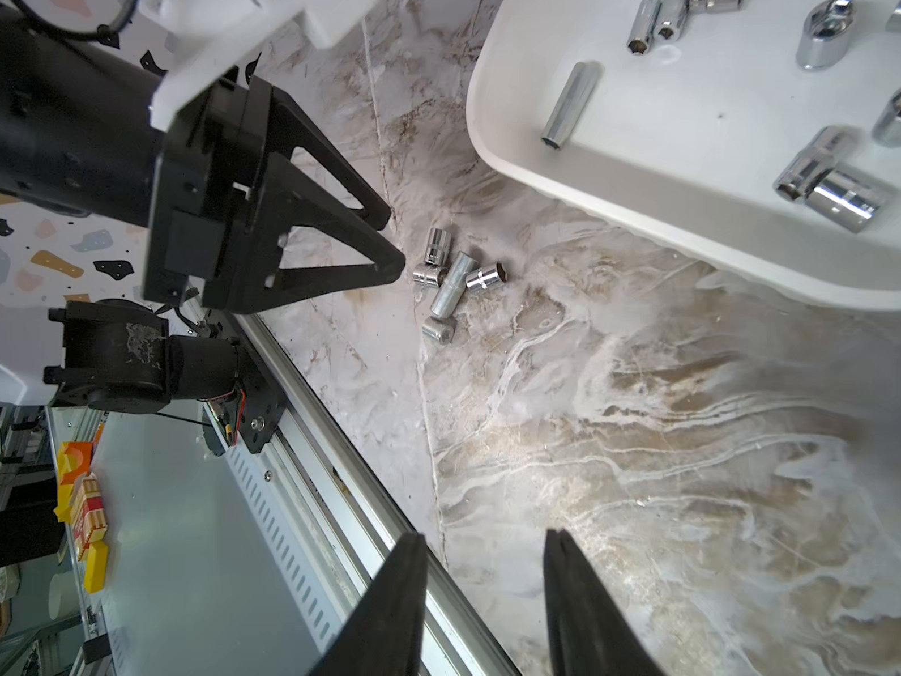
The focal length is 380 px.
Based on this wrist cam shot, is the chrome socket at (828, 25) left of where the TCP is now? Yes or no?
No

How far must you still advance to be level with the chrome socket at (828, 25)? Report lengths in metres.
0.157 m

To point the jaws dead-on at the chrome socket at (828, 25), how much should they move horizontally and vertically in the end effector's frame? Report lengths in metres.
Right 0.158 m; up 0.128 m

